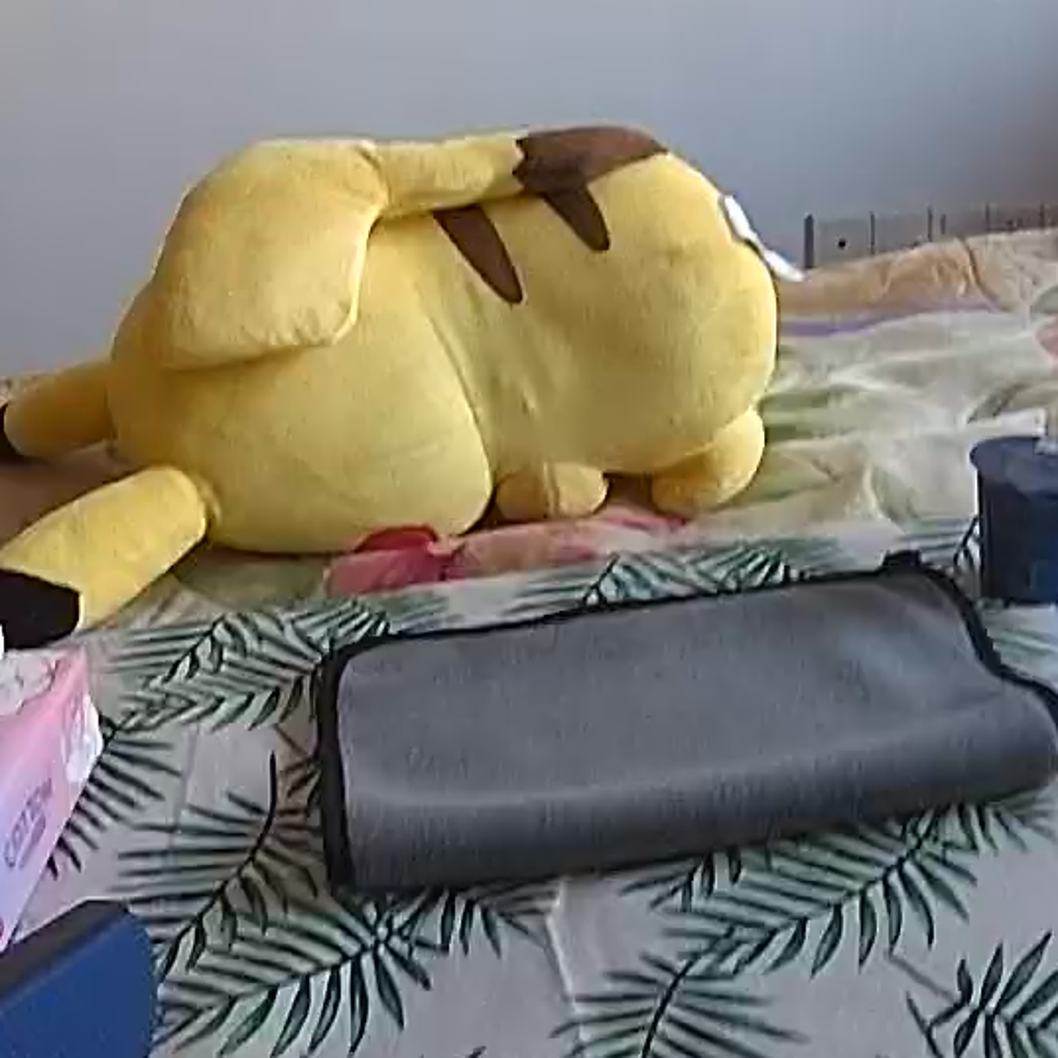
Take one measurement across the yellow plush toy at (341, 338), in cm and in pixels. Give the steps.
Physical span ≈ 22.8 cm
Edges: (304, 140), (379, 537)
Span in pixels = √((379 - 304)² + (537 - 140)²) = 404 px
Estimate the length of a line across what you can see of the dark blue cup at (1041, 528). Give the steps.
Physical span ≈ 8.2 cm
Edges: (1038, 439), (1044, 606)
Span in pixels = √((1044 - 1038)² + (606 - 439)²) = 167 px
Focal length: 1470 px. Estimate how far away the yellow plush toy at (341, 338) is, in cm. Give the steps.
Depth = focal length · physical span / span in pixels = 1470 · 22.8 / 404 = 83.0 cm
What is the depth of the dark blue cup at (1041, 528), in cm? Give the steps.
Depth = focal length · physical span / span in pixels = 1470 · 8.2 / 167 = 72.2 cm
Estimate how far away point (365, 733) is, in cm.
61.0
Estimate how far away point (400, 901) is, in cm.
52.4
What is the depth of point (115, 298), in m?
1.767
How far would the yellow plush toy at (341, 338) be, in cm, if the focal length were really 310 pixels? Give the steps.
Depth = focal length · physical span / span in pixels = 310 · 22.8 / 404 = 17.5 cm
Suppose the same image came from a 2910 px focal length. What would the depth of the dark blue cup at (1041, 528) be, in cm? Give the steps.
Depth = focal length · physical span / span in pixels = 2910 · 8.2 / 167 = 142.9 cm
